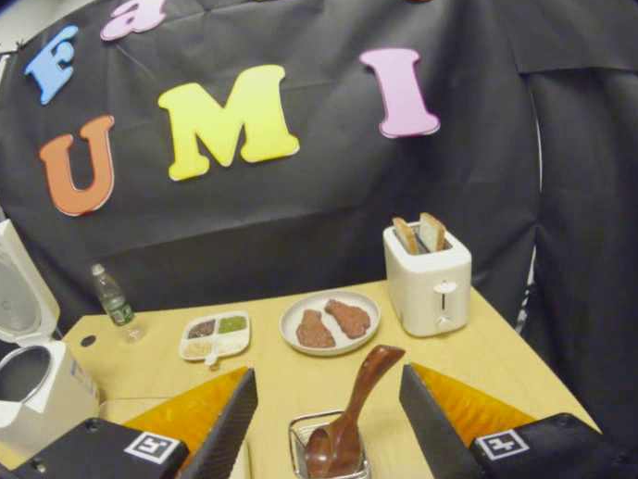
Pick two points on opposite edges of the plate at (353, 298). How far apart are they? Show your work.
Physical span: about 20.8 cm
Edge pixels: (281, 329), (380, 317)
Span in pixels = sqrt((380 - 281)^2 + (329 - 317)^2) = 100 px
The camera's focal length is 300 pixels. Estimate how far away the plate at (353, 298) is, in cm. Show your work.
Depth = focal length * physical span / span in pixels = 300 * 20.8 / 100 = 62.4 cm
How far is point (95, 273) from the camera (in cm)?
54.8
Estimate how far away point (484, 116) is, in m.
0.717
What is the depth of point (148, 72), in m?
0.604
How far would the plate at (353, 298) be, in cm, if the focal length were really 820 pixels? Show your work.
Depth = focal length * physical span / span in pixels = 820 * 20.8 / 100 = 170.6 cm
